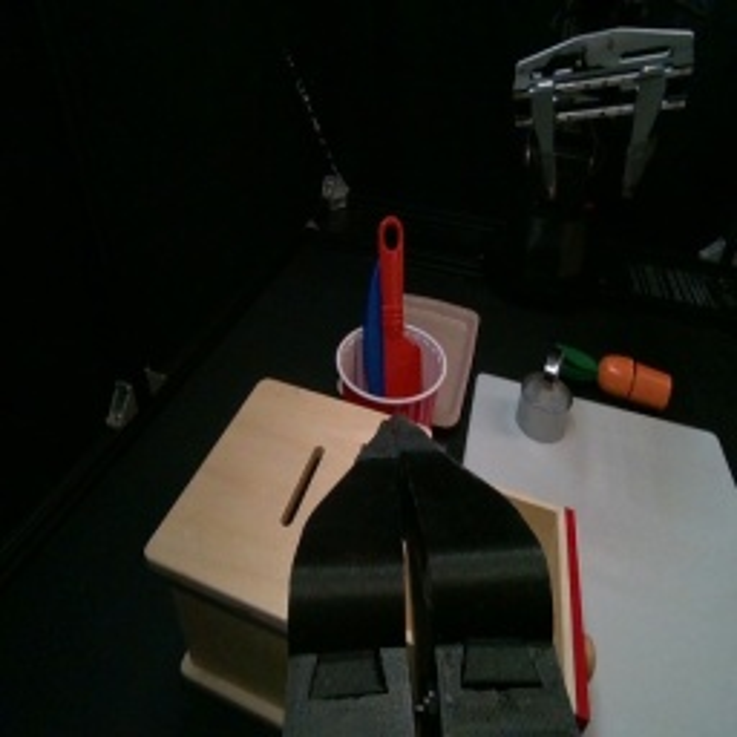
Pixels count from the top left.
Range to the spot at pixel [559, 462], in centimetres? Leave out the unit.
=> 41.7
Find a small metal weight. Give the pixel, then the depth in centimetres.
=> [545, 404], 41.6cm
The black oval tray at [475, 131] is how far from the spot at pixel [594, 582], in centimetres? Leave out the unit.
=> No black oval tray in this image.
